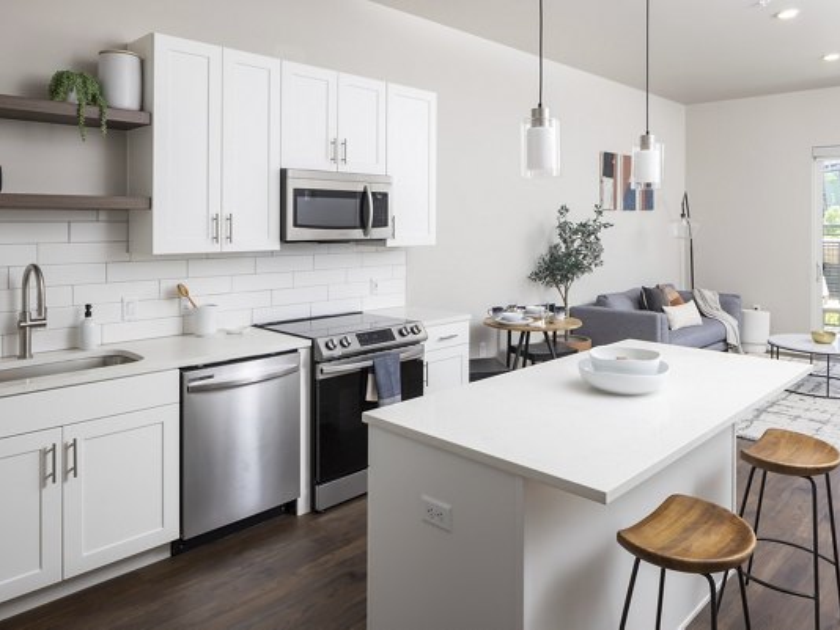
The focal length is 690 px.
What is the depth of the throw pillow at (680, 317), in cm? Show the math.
Opposite edges: (667, 319), (699, 312)
True size ≈ 31.9 cm
Size in the image = √((699 - 667)² + (319 - 312)²) = 33 px
Depth = focal length · true size / size in the image = 690 · 31.9 / 33 = 667.0 cm
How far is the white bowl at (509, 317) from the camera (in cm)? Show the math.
Opposite edges: (495, 318), (527, 318)
True size ≈ 22.5 cm
Size in the image = 527 - 495 = 32 px
Depth = focal length · true size / size in the image = 690 · 22.5 / 32 = 485.2 cm
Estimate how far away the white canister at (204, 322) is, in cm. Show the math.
Opposite edges: (204, 304), (204, 335)
True size ≈ 15.4 cm
Size in the image = 335 - 304 = 31 px
Depth = focal length · true size / size in the image = 690 · 15.4 / 31 = 342.8 cm
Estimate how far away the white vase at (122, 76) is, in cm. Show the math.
Opposite edges: (120, 49), (120, 109)
True size ≈ 25.8 cm
Size in the image = 109 - 49 = 60 px
Depth = focal length · true size / size in the image = 690 · 25.8 / 60 = 296.7 cm
